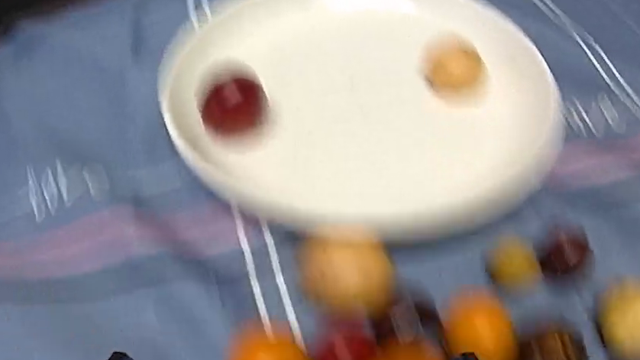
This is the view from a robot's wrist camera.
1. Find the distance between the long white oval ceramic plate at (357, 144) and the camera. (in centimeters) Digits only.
27.7
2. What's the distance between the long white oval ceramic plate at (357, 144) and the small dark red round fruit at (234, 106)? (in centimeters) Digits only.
7.7
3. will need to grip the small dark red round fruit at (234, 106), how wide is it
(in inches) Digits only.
1.5
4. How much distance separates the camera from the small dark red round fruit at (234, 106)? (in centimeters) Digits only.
26.1
